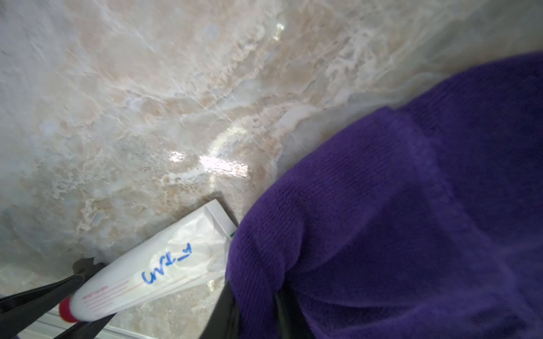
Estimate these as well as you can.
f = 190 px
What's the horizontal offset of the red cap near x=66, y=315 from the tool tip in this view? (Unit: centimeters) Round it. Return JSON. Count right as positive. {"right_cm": -14}
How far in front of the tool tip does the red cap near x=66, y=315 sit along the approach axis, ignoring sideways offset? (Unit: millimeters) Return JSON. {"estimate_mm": 14}
